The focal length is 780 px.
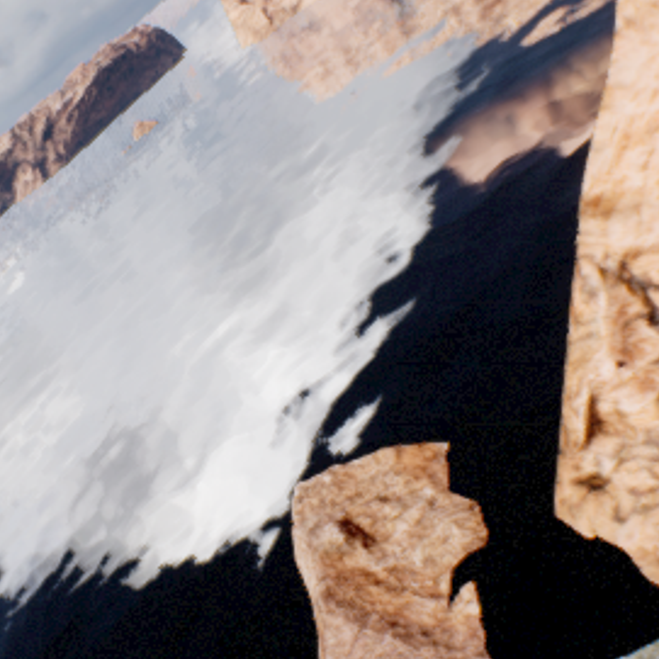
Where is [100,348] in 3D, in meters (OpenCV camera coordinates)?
(-23.50, 2.08, 76.24)

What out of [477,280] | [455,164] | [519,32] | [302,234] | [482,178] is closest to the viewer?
[477,280]

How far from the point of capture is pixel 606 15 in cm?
6755

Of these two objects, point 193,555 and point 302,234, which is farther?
point 302,234

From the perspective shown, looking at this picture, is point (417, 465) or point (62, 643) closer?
point (417, 465)

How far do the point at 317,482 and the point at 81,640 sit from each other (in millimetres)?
17197

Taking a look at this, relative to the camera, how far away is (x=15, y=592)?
50263 mm

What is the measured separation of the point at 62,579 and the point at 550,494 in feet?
102

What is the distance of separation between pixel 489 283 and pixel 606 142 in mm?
16780

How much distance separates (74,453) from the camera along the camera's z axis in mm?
61446

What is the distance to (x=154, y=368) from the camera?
2569 inches

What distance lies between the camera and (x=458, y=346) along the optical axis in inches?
1781

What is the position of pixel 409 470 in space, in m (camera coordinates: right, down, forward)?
(3.38, 6.72, 38.36)

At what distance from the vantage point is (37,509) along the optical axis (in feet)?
189

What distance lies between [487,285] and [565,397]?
15757mm

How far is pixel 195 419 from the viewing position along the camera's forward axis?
5483cm

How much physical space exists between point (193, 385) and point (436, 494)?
26.8m

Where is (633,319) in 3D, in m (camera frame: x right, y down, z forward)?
(11.01, -0.31, 32.84)

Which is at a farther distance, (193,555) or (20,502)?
(20,502)

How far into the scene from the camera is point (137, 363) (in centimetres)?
6808

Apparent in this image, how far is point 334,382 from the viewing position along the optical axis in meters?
48.9

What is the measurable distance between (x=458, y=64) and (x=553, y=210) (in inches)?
1311

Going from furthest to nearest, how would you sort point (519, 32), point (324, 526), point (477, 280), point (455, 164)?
point (519, 32), point (455, 164), point (477, 280), point (324, 526)
